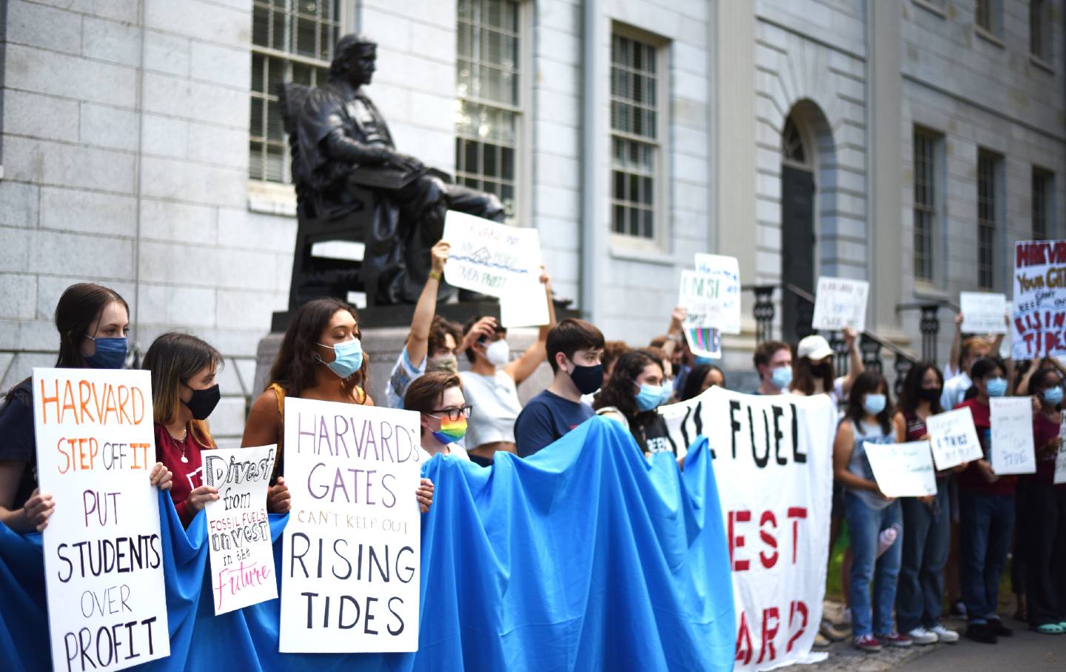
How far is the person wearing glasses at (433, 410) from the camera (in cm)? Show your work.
Endpoints: (426, 372), (426, 459)
Physical size ≈ 35.4 cm
Apparent size = 459 - 372 = 87 px
Focal length ≈ 1170 px
Depth = focal length * physical size / apparent size = 1170 * 35.4 / 87 = 476.1 cm
